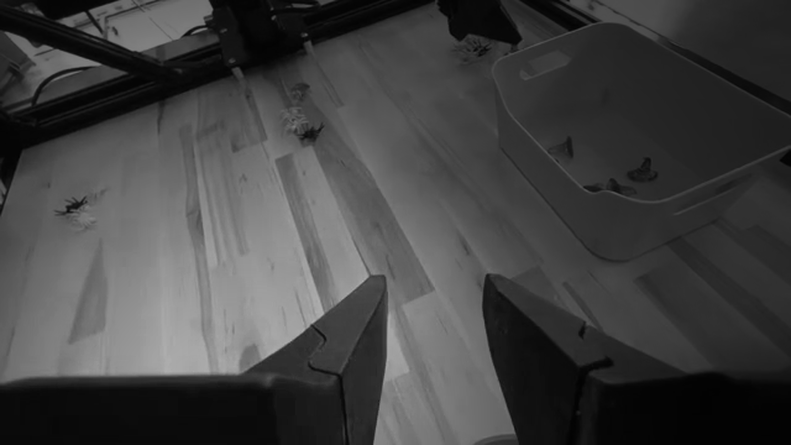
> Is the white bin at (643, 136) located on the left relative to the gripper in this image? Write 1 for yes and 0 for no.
0
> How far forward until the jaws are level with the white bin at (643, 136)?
28.8 centimeters.
